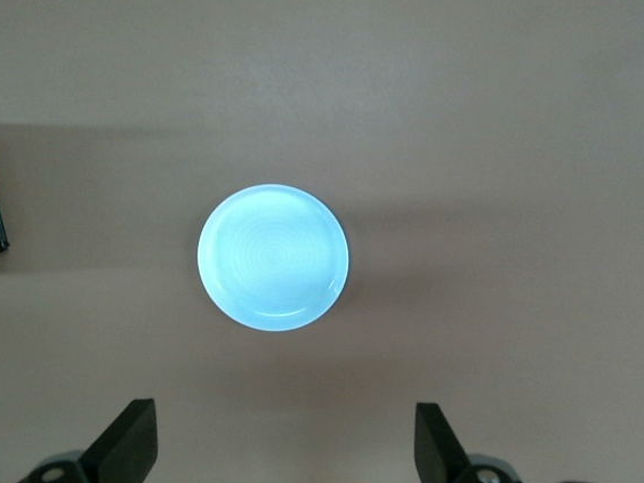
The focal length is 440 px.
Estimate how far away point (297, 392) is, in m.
0.605
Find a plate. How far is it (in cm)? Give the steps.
Location: (272, 250)
Opposite edges: (220, 204), (325, 310)
Apparent size = √((325 - 220)² + (310 - 204)²) = 149 px
True size ≈ 18.6 cm
Distance = focal length · true size / apparent size = 440 · 18.6 / 149 = 54.9 cm
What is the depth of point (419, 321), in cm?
57.7
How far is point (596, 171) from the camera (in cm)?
52.7
